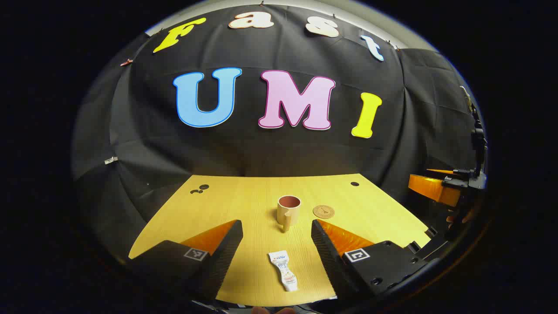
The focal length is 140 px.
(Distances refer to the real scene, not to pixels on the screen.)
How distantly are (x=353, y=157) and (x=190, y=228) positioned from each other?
93.4 centimetres

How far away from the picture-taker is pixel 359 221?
433mm

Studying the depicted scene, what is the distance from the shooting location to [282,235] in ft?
1.291

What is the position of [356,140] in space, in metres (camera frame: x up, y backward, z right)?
(0.136, -0.728, 0.467)

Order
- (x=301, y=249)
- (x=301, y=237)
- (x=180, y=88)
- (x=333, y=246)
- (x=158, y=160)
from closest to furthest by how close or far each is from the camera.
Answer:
(x=333, y=246) → (x=301, y=249) → (x=301, y=237) → (x=180, y=88) → (x=158, y=160)

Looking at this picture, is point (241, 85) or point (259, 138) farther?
point (259, 138)

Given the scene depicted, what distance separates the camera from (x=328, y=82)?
553 millimetres

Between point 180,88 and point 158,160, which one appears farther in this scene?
point 158,160

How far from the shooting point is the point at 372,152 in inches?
30.66

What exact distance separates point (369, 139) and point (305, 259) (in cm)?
80.6

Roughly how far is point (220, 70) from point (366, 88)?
769 millimetres

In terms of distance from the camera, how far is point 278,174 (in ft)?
2.571

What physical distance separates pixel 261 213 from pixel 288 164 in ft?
1.148

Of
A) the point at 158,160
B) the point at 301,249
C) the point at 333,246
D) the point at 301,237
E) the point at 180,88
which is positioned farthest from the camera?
the point at 158,160

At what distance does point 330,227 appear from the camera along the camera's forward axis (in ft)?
0.401

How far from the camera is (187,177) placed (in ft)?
2.297

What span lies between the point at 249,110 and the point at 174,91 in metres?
0.426

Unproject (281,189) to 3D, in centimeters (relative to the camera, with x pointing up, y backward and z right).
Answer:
(-16.5, -67.2, 1.9)

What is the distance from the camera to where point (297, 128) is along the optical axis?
65.9 cm

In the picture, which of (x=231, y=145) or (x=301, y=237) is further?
(x=231, y=145)

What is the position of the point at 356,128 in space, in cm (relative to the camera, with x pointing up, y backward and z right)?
(20.8, -69.2, 45.2)

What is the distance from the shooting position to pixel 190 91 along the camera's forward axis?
48.8 cm

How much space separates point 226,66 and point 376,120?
886mm
